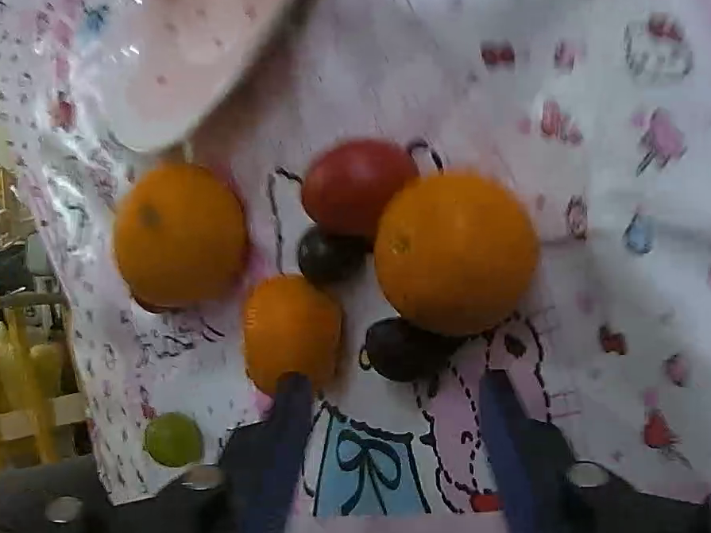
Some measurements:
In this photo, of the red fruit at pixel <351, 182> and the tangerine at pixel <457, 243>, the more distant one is the red fruit.
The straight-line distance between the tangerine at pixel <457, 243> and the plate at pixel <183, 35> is 9 in.
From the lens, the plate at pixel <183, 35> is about 9 in away.
